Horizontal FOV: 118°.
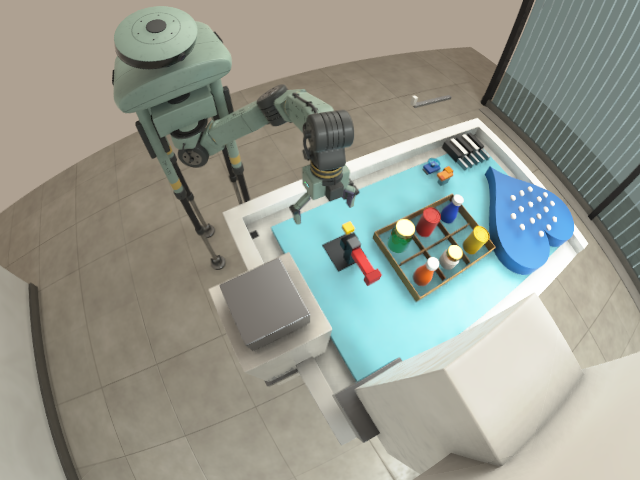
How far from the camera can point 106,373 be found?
1488mm

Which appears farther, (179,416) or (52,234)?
(52,234)

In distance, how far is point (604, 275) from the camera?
6.234 ft

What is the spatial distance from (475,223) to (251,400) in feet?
4.576

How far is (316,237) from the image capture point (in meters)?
0.944

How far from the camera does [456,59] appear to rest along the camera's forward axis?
3.369m

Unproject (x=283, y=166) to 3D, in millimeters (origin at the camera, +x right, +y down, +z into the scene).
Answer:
(-275, -553, 2285)

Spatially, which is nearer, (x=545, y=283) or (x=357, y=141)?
(x=545, y=283)

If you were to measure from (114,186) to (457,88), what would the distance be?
3.592 metres

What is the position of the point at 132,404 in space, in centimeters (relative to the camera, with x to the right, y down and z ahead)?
(-110.4, 96.9, 141.9)

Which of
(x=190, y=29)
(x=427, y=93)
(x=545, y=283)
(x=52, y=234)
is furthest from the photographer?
(x=427, y=93)

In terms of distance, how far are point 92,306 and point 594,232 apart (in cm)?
415.9

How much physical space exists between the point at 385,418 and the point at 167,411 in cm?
155.3

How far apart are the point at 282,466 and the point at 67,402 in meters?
1.454

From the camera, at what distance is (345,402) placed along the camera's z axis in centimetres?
56.6

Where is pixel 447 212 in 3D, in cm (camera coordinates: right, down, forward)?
(41.6, -9.0, 95.3)

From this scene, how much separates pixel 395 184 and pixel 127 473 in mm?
2092

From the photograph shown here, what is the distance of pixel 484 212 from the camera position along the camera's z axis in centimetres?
101.5

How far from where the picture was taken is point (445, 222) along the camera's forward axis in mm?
983

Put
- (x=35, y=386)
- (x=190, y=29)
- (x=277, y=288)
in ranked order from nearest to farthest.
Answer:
(x=277, y=288) < (x=190, y=29) < (x=35, y=386)

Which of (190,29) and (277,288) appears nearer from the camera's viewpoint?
(277,288)

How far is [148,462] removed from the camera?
1.259m

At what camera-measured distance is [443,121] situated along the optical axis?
2648mm
